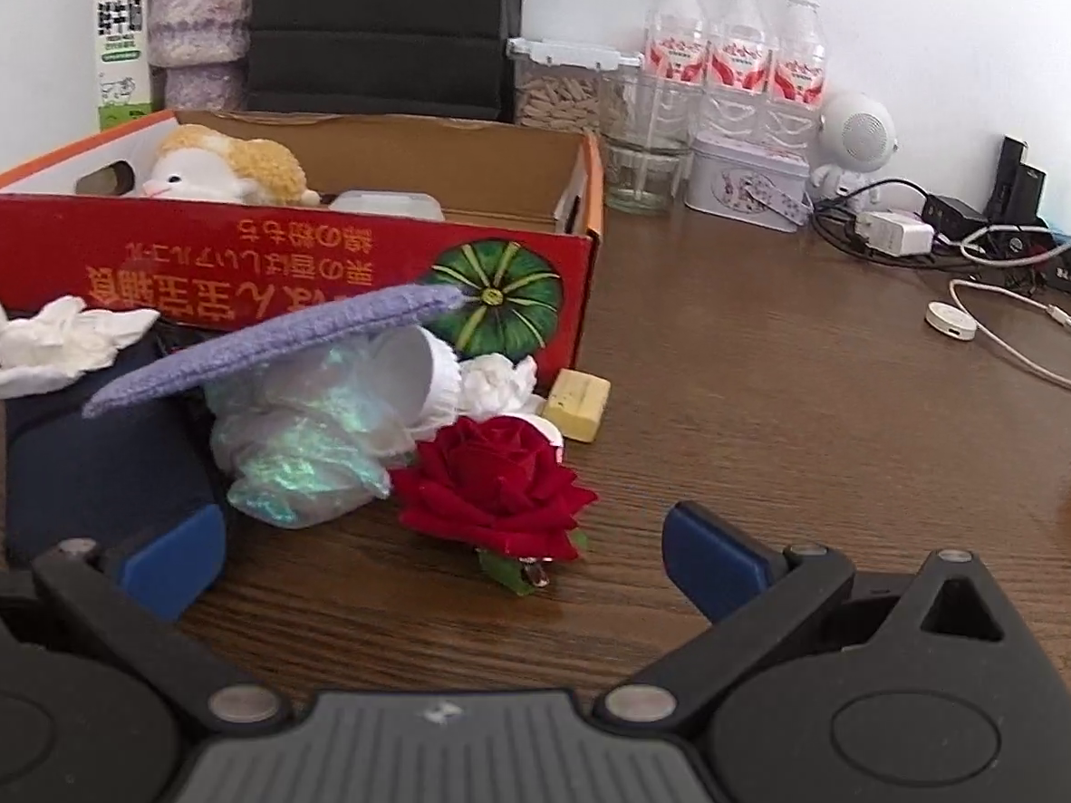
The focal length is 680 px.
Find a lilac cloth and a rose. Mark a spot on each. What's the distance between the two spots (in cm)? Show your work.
Lilac cloth: at (390, 307), depth ≈ 16.0 cm
Rose: at (491, 483), depth ≈ 18.8 cm
Difference in the image plane ≈ 5.5 cm
Depth difference = 18.8 − 16.0 = 2.8 cm
Distance = √(difference in the image plane² + depth difference²) = √(5.5² + 2.8²) = 6.2 cm
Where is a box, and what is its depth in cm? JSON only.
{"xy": [63, 221], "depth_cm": 29.0}
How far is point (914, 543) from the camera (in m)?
0.204
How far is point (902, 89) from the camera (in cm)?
55.8
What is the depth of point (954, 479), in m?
0.236
